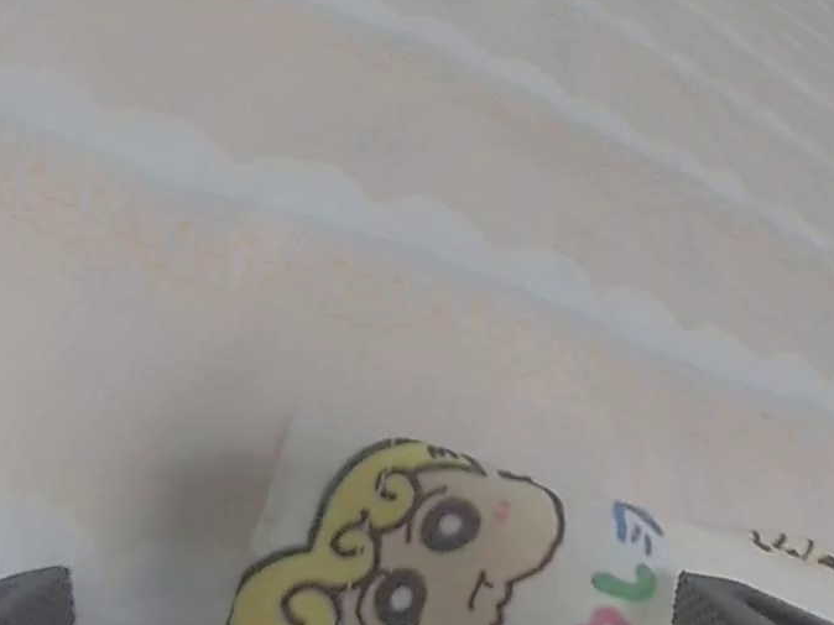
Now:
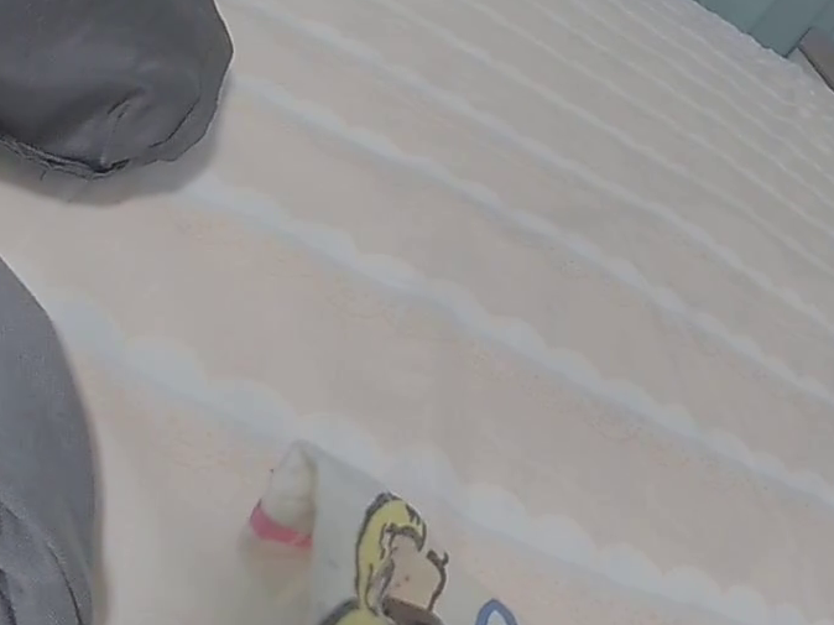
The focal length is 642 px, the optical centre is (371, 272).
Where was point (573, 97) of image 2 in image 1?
out of view
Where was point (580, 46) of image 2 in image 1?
out of view
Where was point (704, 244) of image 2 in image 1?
[707, 21]
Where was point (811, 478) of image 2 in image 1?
out of view
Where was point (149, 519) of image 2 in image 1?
[4, 320]
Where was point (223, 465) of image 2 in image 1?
[127, 231]
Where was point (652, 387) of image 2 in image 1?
[695, 151]
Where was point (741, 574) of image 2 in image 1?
out of view
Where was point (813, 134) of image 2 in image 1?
out of view
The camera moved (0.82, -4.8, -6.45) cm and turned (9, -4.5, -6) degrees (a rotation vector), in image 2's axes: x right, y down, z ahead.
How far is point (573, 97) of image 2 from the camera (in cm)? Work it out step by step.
Match in image 1: out of view, so can't triangulate
Depth ≈ 43.4 cm
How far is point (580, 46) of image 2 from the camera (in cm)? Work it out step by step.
Match in image 1: out of view, so can't triangulate
Depth ≈ 50.9 cm
